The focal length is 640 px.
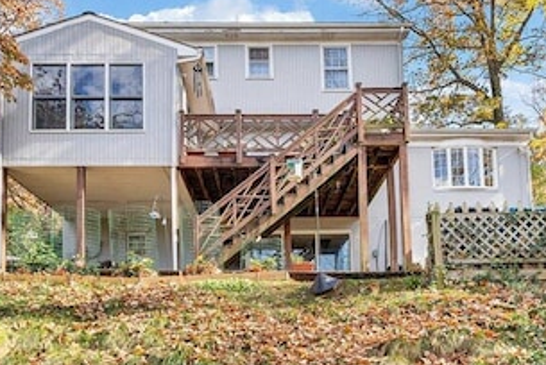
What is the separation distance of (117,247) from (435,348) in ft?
46.8

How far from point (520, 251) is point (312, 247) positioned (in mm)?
11215

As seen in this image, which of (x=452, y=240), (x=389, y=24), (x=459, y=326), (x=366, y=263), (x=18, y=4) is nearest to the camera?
(x=459, y=326)

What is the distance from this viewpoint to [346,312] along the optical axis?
26.5 feet

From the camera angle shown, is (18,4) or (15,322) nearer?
(15,322)

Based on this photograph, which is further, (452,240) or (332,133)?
(332,133)

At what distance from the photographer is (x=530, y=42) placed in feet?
70.8

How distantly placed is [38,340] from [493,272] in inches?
251

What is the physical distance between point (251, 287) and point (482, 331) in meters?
4.83

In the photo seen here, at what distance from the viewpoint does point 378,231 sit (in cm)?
2003

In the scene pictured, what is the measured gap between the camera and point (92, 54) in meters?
14.8

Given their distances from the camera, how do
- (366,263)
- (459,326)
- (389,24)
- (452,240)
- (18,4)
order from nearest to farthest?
1. (459,326)
2. (452,240)
3. (366,263)
4. (18,4)
5. (389,24)

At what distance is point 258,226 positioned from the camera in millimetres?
12842

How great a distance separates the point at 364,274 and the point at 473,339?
19.0 ft

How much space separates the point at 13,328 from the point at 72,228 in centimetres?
1241

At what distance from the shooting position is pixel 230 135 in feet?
50.2

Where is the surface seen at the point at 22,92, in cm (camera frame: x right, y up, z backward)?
(-573, 209, -1476)

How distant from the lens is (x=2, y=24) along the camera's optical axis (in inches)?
731

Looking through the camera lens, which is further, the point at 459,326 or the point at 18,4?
the point at 18,4

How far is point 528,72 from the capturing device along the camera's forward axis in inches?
859

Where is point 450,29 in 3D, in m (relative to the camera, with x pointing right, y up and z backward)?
(6.21, 5.37, -22.07)

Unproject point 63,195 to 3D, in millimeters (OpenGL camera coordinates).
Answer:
(-5884, -349, -18309)

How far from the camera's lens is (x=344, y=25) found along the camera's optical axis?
19.9 meters
